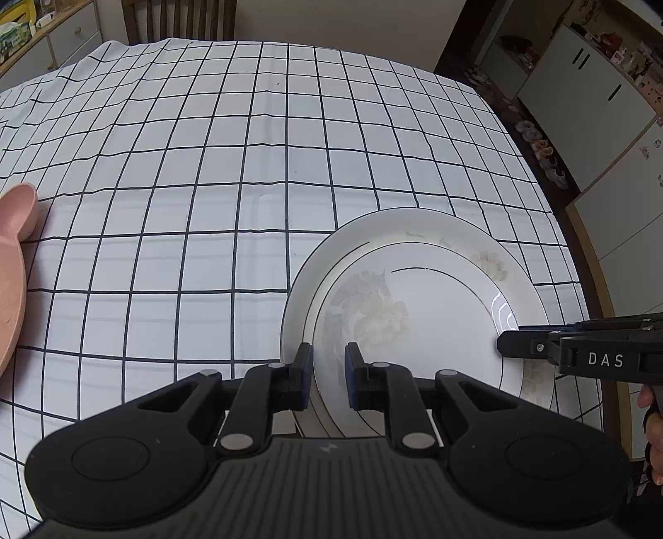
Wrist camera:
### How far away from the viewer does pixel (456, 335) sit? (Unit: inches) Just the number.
7.5

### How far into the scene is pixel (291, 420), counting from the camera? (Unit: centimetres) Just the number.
17.0

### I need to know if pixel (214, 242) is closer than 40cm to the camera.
Yes

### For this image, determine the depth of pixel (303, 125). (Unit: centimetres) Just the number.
28.5

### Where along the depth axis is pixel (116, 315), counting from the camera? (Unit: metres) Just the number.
0.179

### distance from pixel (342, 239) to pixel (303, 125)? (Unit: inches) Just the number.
6.5

